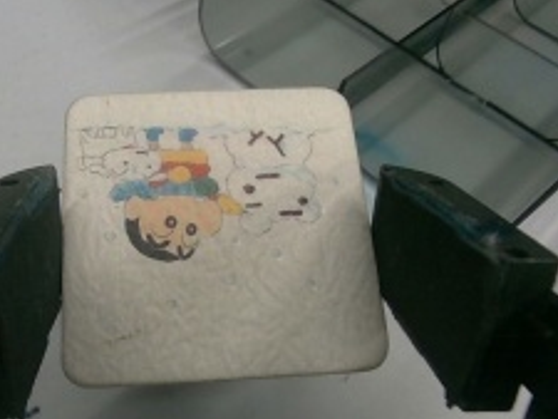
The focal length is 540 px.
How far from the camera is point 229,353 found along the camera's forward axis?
9.0 cm

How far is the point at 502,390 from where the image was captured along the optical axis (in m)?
0.08

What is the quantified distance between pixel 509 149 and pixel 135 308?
0.506ft

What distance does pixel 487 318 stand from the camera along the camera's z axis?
0.08m

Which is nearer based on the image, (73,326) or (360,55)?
(73,326)

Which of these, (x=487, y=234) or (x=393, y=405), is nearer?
(x=487, y=234)

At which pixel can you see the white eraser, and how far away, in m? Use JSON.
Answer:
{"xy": [219, 234], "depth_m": 0.098}

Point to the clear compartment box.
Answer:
(462, 55)

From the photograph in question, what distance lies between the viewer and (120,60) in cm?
18.7

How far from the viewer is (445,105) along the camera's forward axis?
207mm

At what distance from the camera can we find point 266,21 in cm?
21.6

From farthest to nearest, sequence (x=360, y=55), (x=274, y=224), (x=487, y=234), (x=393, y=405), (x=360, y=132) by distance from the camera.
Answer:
(x=360, y=55) → (x=360, y=132) → (x=393, y=405) → (x=274, y=224) → (x=487, y=234)

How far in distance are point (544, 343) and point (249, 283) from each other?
44mm

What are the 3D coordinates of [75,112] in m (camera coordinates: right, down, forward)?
(-0.041, -0.019, 0.104)

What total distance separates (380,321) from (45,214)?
60mm

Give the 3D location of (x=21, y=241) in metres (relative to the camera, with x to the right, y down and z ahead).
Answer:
(-0.037, 0.005, 0.072)

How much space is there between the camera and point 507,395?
81 millimetres

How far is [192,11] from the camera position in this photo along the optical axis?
212 millimetres
